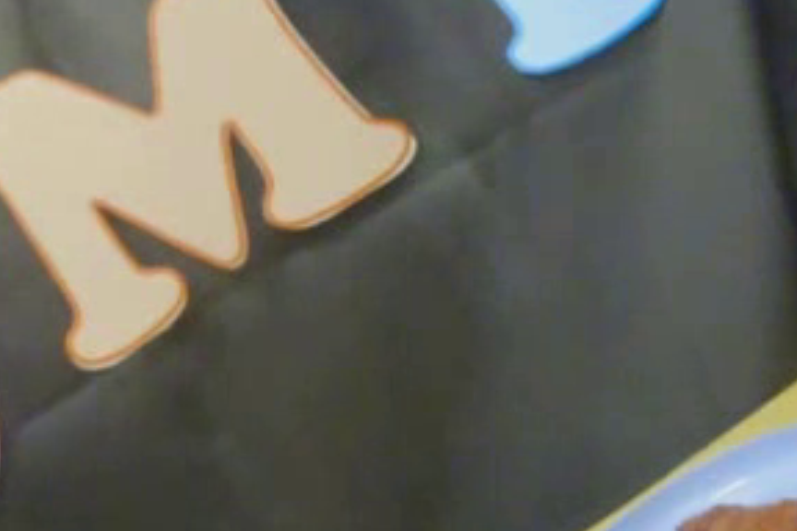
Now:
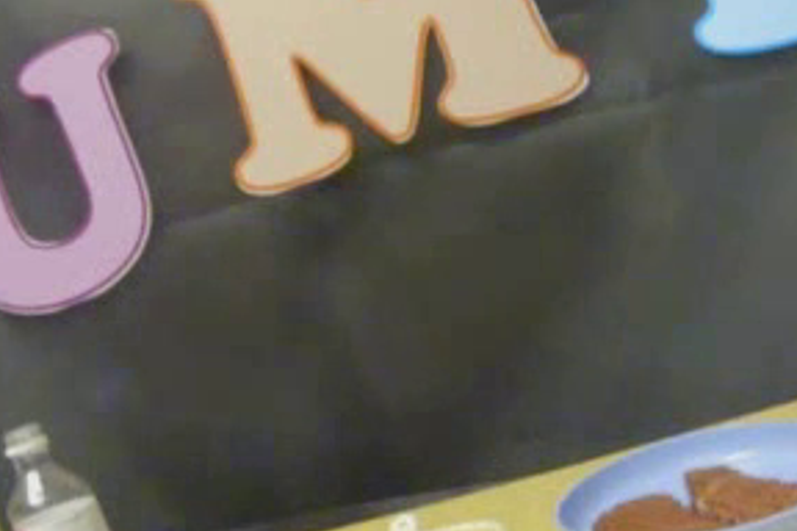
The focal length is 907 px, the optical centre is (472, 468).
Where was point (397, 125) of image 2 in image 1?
[226, 249]
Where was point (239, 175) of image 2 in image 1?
[73, 352]
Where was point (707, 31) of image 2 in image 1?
[521, 55]
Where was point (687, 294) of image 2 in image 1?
[595, 342]
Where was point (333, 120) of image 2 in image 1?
[156, 262]
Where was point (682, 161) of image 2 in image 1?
[542, 200]
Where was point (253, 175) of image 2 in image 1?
[88, 347]
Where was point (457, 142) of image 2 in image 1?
[296, 250]
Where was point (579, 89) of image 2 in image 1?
[409, 155]
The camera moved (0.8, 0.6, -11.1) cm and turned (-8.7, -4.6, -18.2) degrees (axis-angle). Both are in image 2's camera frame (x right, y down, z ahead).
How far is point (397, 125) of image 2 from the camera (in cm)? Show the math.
In image 1: (226, 249)
Lens distortion: too large to triangulate
Estimated depth ≈ 80.8 cm
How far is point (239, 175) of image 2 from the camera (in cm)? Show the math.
In image 1: (73, 352)
Lens distortion: too large to triangulate
Estimated depth ≈ 83.5 cm
